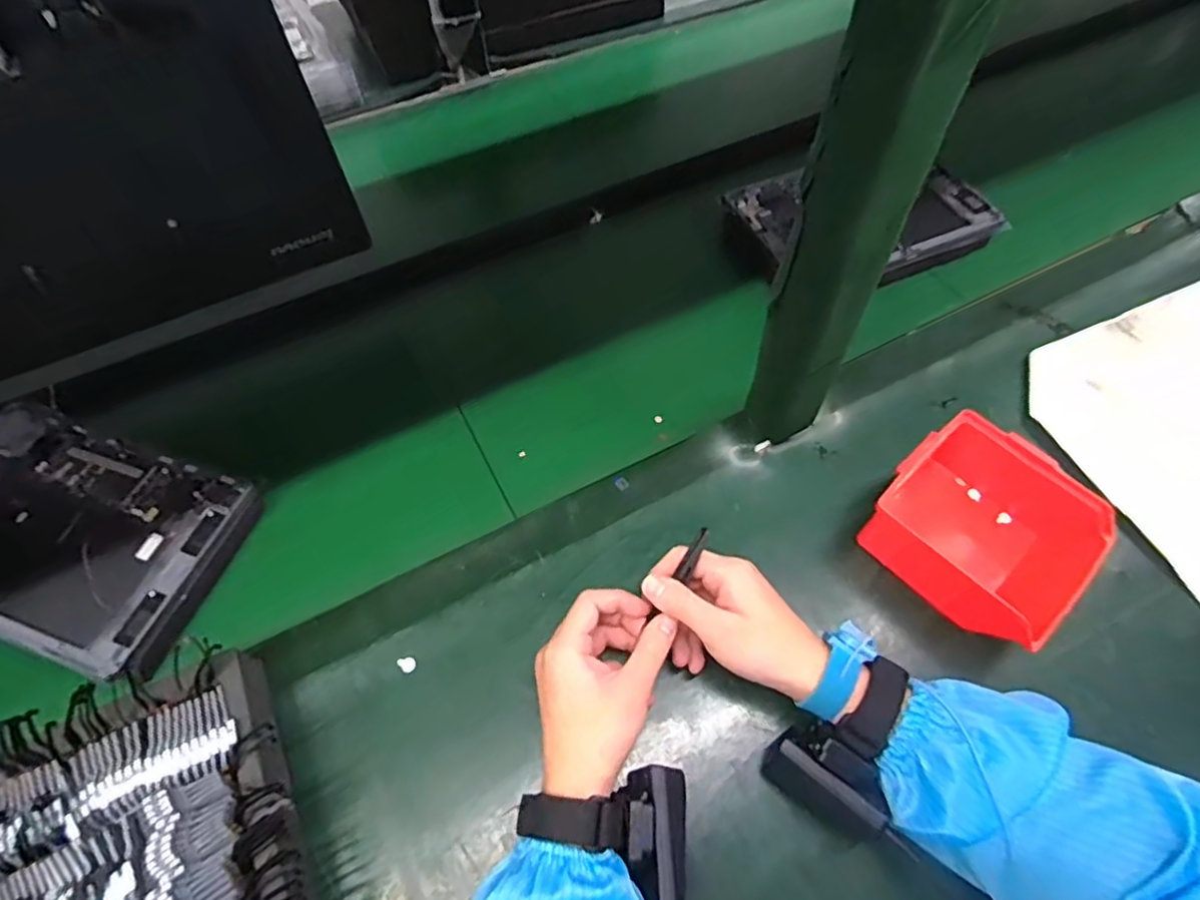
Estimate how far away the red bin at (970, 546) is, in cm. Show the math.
Edge pixels: (899, 463), (1078, 602)
True size ≈ 16.7 cm
Size in pixels = √((1078 - 899)² + (602 - 463)²) = 227 px
Focal length ≈ 620 px
Depth = focal length × true size / size in pixels = 620 × 16.7 / 227 = 45.6 cm
